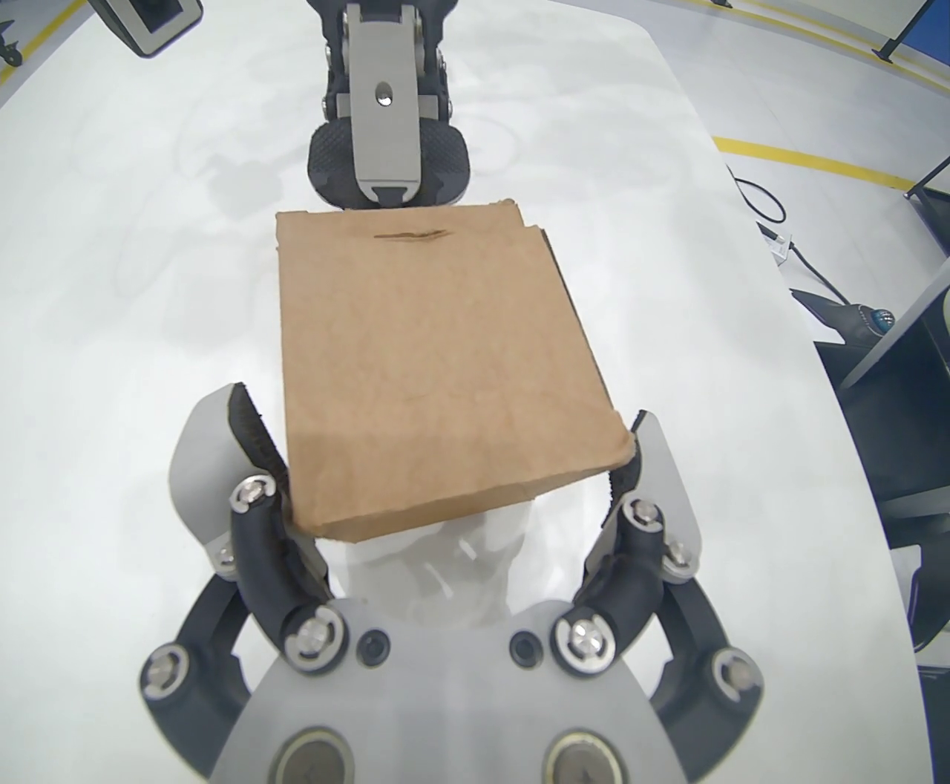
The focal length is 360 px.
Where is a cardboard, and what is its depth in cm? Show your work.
Position in the image: (443, 387)
Endpoints: (284, 379), (595, 362)
Apparent size = sqrt((595 - 284)**2 + (379 - 362)**2) = 311 px
Physical size ~ 8.3 cm
Depth = focal length * physical size / apparent size = 360 * 8.3 / 311 = 9.6 cm
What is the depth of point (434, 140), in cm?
11.8
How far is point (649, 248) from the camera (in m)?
0.24
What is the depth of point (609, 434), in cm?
9.0
